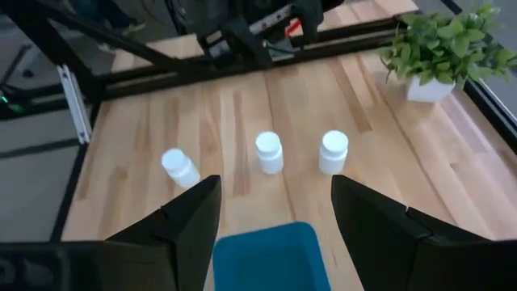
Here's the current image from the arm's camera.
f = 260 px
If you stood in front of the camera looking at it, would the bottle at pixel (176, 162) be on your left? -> No.
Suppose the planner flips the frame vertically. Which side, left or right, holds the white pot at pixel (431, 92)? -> Right.
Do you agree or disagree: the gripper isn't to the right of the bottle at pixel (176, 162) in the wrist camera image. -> Disagree.
